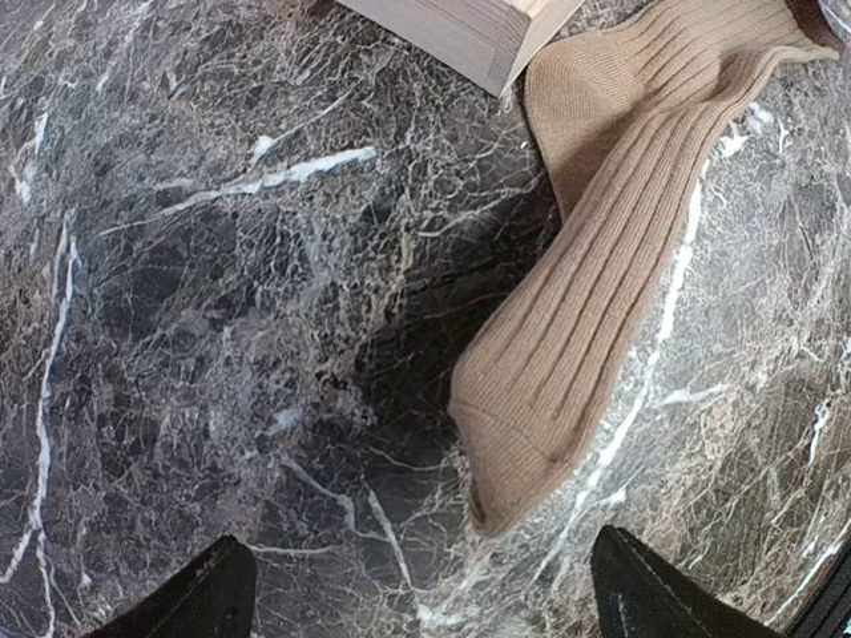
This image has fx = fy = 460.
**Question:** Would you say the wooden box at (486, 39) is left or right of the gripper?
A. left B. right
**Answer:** B

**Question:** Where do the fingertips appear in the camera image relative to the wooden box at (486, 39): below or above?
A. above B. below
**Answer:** B

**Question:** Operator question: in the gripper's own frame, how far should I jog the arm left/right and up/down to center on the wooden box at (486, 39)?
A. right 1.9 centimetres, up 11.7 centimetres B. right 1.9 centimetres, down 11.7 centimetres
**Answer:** A

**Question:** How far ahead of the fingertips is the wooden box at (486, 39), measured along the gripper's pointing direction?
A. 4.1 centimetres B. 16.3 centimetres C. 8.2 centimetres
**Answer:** C

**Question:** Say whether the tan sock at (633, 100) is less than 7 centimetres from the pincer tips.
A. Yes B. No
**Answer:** B

